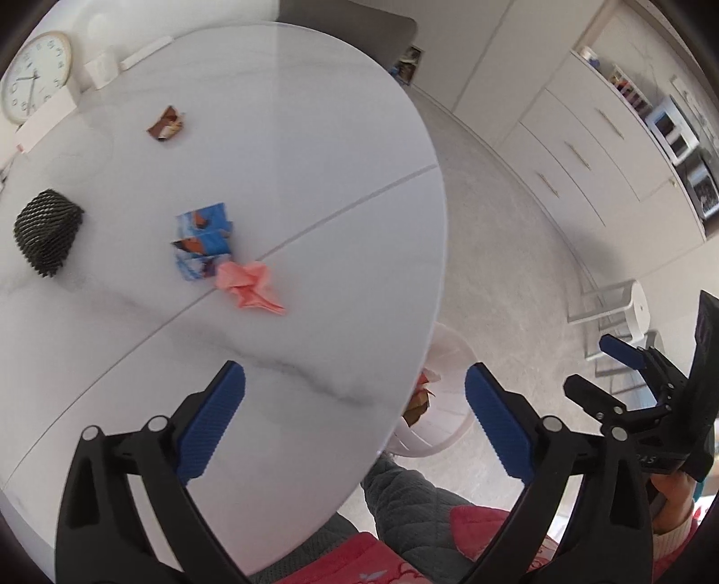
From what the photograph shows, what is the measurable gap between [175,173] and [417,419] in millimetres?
635

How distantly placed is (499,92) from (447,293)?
124.4 centimetres

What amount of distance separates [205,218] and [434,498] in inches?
22.38

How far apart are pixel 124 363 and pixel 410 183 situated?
14.07 inches

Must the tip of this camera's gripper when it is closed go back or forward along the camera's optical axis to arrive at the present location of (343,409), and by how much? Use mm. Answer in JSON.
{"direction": "forward", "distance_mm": 84}

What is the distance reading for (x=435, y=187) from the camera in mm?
304

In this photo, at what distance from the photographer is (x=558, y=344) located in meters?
1.136

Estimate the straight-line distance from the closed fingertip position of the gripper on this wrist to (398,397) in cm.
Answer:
11.6

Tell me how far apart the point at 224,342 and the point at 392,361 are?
14.5 cm

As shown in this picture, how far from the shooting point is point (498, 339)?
1.077 meters

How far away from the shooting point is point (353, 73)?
0.365m

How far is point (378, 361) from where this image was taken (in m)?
0.232

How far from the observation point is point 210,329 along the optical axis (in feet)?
0.701

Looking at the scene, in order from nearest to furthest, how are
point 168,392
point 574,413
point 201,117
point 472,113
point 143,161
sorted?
point 168,392, point 143,161, point 201,117, point 574,413, point 472,113

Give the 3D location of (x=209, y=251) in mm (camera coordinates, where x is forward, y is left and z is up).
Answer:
(201, 117, 33)

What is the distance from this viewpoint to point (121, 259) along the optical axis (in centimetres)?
21.3

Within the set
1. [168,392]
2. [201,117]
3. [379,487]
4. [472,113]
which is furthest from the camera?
[472,113]

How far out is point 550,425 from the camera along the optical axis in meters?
0.062

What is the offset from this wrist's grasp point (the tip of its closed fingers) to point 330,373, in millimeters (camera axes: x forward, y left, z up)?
(91, 19, -31)

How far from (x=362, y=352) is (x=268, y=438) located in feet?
0.356

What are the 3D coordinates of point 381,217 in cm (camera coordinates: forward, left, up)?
(27.6, -2.8, 7.8)

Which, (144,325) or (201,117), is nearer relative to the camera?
(144,325)

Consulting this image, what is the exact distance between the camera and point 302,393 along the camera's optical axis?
21.2cm

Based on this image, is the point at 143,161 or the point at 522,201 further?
the point at 522,201

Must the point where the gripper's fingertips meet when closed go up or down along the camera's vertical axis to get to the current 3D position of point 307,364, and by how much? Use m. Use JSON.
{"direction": "down", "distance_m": 0.024}

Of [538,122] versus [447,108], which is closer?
[538,122]

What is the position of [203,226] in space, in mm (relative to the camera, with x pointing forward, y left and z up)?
(214, 133, 59)
